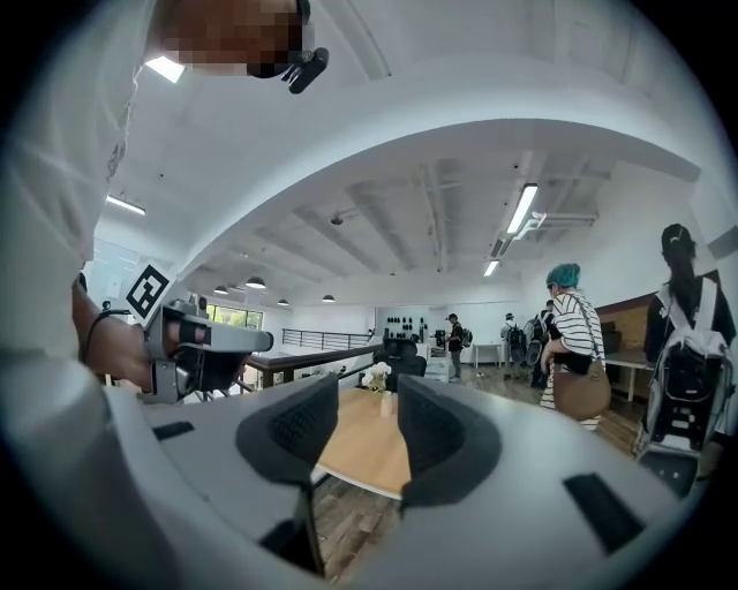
How far into the scene is the table seen at (369,444), counting from the camera?
Answer: 0.57 meters
hey which is further back, pixel (481,219) or pixel (434,153)
Answer: Pixel (481,219)
distance from pixel (483,312) to the table seen at (369,444)?
Answer: 6.14 meters
How far back from the lens is pixel (276,210)?
Answer: 1.31 meters
How far away from the viewer does pixel (483,312) sit?
Answer: 5.28 meters
pixel (477,356) further than 10 meters from cam
Write 1 for yes and 0 for no.
Answer: 0
Guess how far pixel (376,252) is from the lens.
Answer: 5.62 meters
